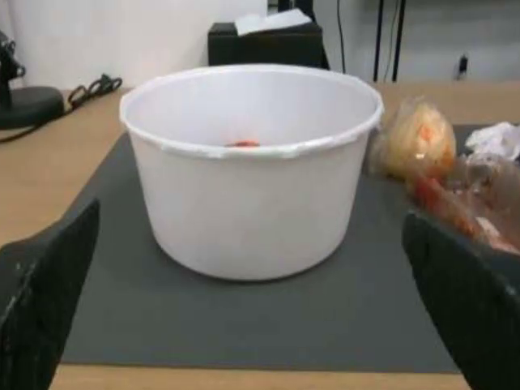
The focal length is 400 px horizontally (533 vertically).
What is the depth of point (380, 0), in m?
2.630
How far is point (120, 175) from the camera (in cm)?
48.2
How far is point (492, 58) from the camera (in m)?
2.867
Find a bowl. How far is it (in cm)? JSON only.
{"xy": [253, 176], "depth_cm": 25.9}
